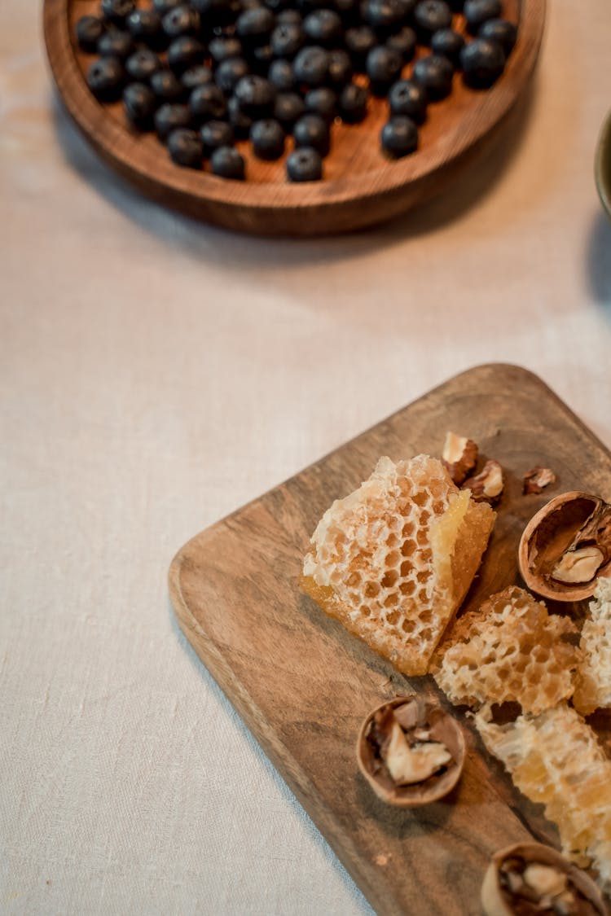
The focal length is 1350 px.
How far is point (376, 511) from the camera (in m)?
0.429
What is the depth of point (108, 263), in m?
0.543
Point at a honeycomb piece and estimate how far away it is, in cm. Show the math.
Position in the image: (398, 558)
Endpoints: (369, 644), (433, 459)
Apparent size = √((433 - 369)² + (644 - 459)²) = 196 px
True size ≈ 6.2 cm
Depth = focal length × true size / apparent size = 1350 × 6.2 / 196 = 42.7 cm
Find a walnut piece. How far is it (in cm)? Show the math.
Position in the image: (459, 456)
Endpoints: (454, 432), (459, 485)
Apparent size = √((459 - 454)² + (485 - 432)²) = 53 px
True size ≈ 1.8 cm
Depth = focal length × true size / apparent size = 1350 × 1.8 / 53 = 45.8 cm
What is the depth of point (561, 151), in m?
0.560
